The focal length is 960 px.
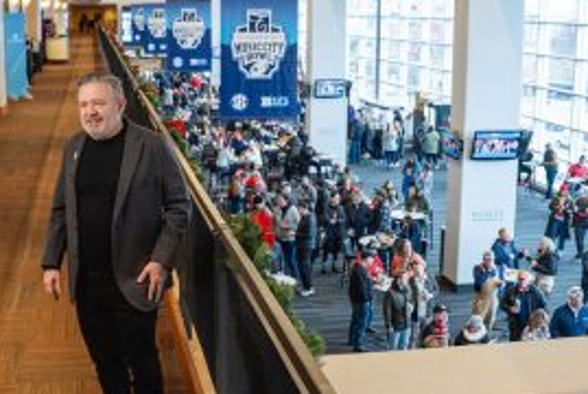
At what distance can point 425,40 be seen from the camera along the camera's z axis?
27.0 metres

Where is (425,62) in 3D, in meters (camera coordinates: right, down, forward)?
(3.65, -3.78, 27.22)

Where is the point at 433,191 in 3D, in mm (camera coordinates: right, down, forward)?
(3176, -131, 22288)

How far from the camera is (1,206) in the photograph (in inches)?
358

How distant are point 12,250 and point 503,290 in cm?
642

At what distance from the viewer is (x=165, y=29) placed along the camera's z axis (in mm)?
18403

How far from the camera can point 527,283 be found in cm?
1055

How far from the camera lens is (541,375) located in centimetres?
393

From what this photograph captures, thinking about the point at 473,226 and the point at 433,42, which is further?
the point at 433,42

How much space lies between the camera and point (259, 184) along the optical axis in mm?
13074

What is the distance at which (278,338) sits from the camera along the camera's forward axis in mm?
2287

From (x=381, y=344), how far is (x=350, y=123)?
14.7 meters

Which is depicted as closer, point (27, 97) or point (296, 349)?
point (296, 349)

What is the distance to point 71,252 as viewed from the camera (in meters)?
3.49

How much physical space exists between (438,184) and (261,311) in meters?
20.7

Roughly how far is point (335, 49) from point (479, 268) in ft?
26.9

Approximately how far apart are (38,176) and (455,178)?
5.98 metres

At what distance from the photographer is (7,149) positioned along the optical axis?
13.0 meters

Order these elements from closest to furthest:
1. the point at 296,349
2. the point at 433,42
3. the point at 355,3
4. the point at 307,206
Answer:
the point at 296,349, the point at 307,206, the point at 433,42, the point at 355,3

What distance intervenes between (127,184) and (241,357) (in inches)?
32.5

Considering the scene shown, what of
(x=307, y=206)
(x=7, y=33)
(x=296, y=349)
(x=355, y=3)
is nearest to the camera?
(x=296, y=349)

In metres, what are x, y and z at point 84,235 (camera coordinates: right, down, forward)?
(-0.77, 0.14, 3.48)

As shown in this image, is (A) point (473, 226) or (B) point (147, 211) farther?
(A) point (473, 226)
